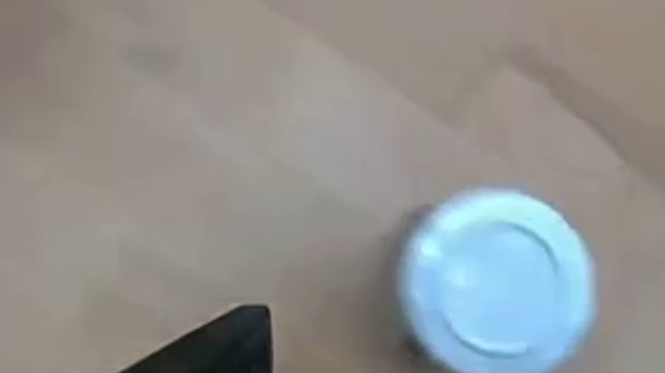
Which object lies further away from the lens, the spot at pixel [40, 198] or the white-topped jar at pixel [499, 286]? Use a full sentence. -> Checking the spot at pixel [40, 198] against the white-topped jar at pixel [499, 286], the farther from the camera turns out to be the spot at pixel [40, 198].
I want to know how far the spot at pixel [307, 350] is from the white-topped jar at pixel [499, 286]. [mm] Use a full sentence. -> Taking depth into account, the spot at pixel [307, 350] and the white-topped jar at pixel [499, 286] are 117 mm apart.
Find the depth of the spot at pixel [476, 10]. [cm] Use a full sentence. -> The depth of the spot at pixel [476, 10] is 29.1 cm.
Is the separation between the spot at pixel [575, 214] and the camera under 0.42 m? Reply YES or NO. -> YES
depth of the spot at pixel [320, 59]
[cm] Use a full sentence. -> The camera sees the spot at pixel [320, 59] at a depth of 28.8 cm.
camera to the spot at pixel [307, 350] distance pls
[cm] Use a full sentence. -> Looking through the camera, the spot at pixel [307, 350] is about 27.0 cm away.
